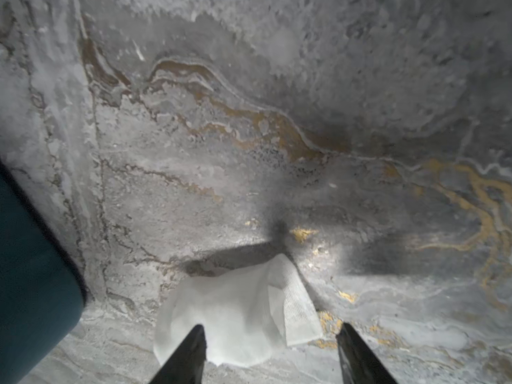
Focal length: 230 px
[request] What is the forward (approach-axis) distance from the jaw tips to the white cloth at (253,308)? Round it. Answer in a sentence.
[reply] Looking down the gripper's axis, the fingertips are behind the white cloth at (253,308) by 1 cm.
